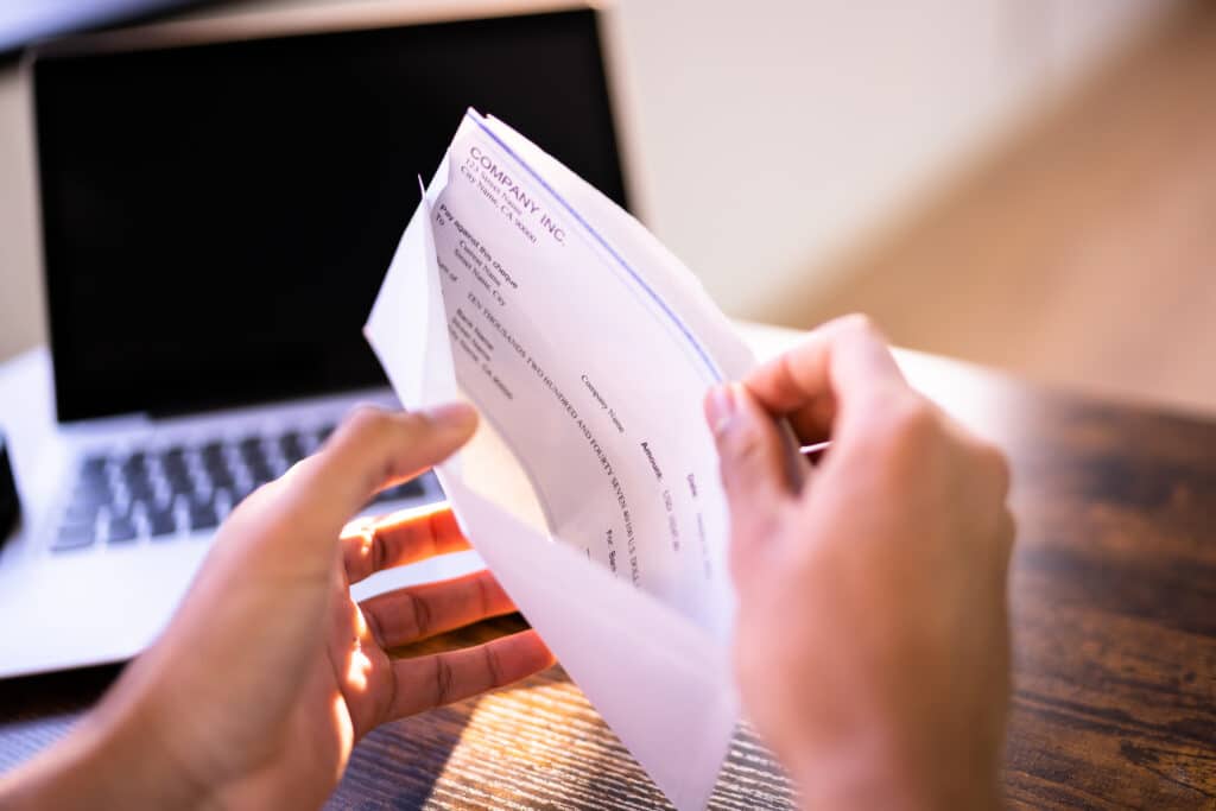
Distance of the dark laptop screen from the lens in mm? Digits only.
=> 844
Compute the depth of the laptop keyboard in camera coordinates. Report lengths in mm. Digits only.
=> 766
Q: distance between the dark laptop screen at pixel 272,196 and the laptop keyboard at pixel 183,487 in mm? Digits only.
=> 174
